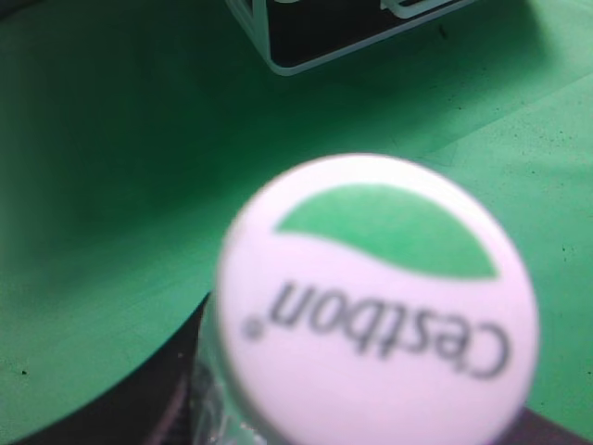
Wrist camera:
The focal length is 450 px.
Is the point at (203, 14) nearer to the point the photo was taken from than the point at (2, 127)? No.
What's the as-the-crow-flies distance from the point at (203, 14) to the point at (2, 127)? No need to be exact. ~245 millimeters.
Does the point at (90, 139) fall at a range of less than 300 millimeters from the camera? No.
